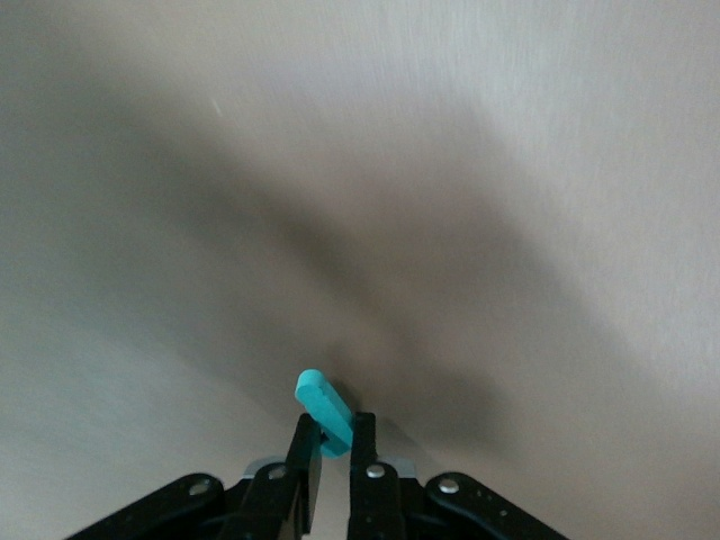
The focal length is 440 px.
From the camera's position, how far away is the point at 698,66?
0.12 meters

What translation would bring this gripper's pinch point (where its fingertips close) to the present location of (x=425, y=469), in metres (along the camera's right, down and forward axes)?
(0.035, 0.014, 0.006)

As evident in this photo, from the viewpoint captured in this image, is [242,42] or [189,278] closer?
[242,42]

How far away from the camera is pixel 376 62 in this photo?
0.400ft

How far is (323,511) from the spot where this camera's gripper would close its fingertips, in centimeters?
4.2

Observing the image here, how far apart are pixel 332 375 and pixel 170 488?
2.54 inches

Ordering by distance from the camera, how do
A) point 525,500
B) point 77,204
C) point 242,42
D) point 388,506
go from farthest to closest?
1. point 525,500
2. point 77,204
3. point 242,42
4. point 388,506

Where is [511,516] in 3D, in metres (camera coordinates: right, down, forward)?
(0.033, 0.055, 0.098)

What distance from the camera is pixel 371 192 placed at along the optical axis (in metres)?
0.14

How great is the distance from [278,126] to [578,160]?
0.09 metres

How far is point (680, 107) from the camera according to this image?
0.12m

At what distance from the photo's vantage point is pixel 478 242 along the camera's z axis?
13.7 cm

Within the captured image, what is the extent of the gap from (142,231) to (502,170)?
119mm

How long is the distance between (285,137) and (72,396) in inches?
5.42

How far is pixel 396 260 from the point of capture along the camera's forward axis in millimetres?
142

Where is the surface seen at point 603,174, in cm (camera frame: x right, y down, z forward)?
(7.0, -2.9, 12.6)

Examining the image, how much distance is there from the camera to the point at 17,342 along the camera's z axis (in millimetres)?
168

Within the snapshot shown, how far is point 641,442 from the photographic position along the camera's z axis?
0.16 meters

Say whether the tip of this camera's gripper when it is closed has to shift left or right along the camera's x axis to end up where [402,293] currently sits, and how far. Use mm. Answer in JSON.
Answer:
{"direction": "right", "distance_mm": 23}

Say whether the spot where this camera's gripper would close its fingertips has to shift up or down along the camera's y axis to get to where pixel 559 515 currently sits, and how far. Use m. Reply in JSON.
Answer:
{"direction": "down", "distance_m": 0.033}

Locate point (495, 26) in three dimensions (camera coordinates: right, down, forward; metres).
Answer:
(0.035, -0.067, 0.116)

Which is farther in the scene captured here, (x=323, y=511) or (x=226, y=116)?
(x=323, y=511)

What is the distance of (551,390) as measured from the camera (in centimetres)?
15.3

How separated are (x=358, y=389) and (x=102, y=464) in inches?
4.73

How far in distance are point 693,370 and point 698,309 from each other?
2.3 centimetres

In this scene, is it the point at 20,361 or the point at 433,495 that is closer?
the point at 433,495

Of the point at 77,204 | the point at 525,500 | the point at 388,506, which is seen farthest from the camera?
the point at 525,500
